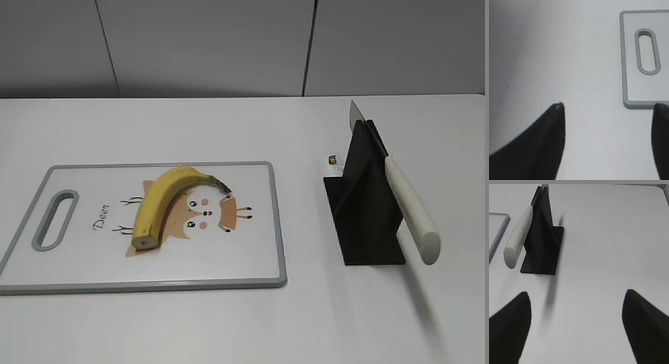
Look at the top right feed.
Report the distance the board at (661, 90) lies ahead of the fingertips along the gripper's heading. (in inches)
9.9 in

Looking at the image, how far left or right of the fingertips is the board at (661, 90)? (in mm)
91 mm right

